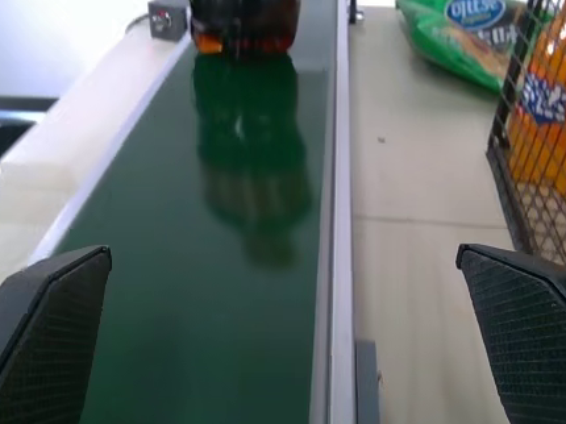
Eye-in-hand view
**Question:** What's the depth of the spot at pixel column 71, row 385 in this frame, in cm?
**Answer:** 7.6 cm.

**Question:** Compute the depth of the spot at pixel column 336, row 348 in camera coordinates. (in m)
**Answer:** 0.130 m.

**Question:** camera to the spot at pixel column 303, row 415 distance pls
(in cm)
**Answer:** 11.7 cm.

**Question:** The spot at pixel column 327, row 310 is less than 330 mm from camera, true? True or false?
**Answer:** True.

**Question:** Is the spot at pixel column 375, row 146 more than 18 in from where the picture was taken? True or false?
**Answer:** False.

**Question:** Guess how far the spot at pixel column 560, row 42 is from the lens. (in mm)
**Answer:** 260 mm.

